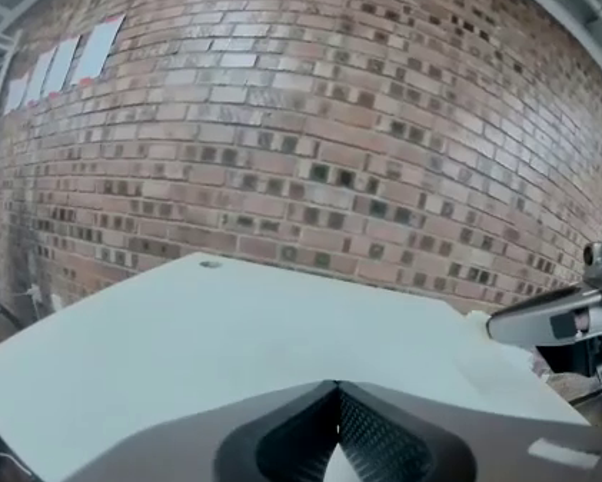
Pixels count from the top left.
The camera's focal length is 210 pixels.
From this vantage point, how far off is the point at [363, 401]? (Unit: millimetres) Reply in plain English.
From where the picture was taken, the point at [363, 401] is about 71 mm away.
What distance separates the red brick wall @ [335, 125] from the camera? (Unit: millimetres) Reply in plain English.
The red brick wall @ [335, 125] appears at a camera distance of 578 mm.
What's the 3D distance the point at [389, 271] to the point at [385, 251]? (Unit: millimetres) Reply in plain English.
A string stretched from the point at [389, 271] to the point at [385, 251] would measure 66 mm.
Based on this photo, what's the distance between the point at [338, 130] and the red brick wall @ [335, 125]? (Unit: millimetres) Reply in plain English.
The distance separating the point at [338, 130] and the red brick wall @ [335, 125] is roughly 19 mm.
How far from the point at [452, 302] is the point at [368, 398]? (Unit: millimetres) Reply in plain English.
Going straight from the point at [368, 398] to the point at [452, 302] covers 742 mm.
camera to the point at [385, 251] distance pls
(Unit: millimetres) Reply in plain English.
From the lens, the point at [385, 251] is about 608 mm away.
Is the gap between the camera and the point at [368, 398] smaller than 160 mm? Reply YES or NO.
YES.
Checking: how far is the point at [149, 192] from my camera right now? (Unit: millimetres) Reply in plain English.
The distance from the camera to the point at [149, 192] is 638 mm.
